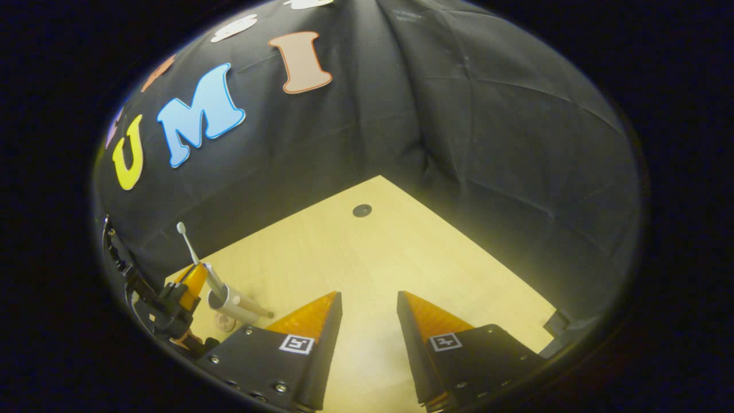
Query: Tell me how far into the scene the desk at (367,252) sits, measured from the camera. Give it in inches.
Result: It's about 16 inches away.
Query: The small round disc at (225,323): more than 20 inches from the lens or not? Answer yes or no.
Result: No.
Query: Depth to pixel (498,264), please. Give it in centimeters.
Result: Its depth is about 29 centimeters.
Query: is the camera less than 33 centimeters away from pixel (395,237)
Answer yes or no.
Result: No.
